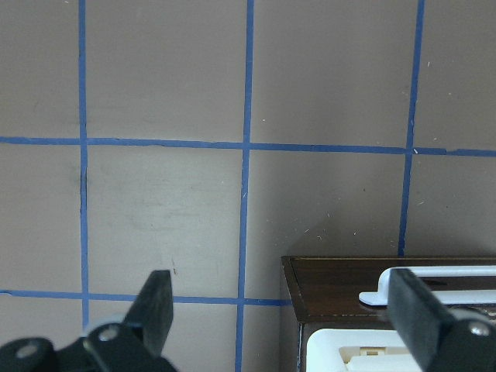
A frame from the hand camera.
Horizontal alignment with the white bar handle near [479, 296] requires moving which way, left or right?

Hmm, right.

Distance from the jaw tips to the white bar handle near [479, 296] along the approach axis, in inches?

Still 7.8 in.

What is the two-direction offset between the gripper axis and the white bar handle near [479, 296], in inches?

It's 8.5 in to the right and 4.7 in down in the gripper's frame.

